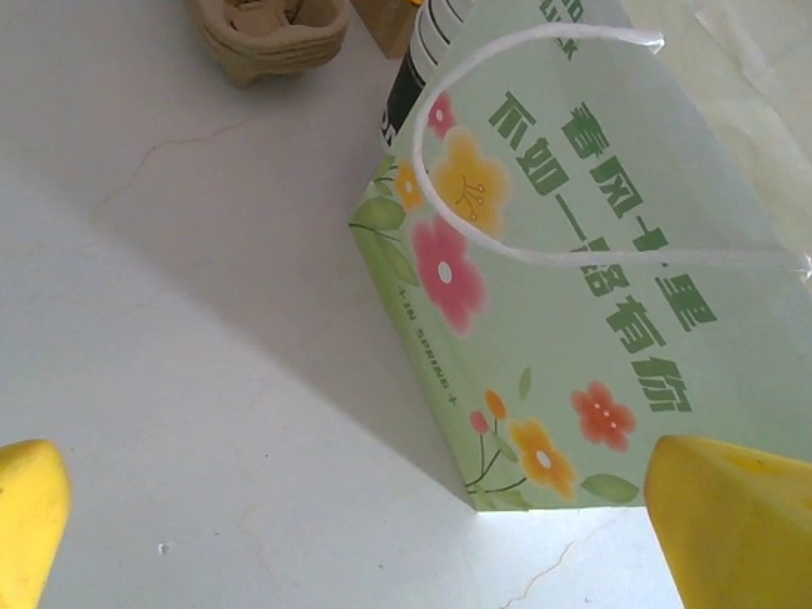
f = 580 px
<question>Which way should the white handle slide to get farther from the centre of the photo, right or left?</question>
<answer>right</answer>
<question>The white handle lands on which side, right or left, if the image is flipped side-to-side?</question>
<answer>left</answer>
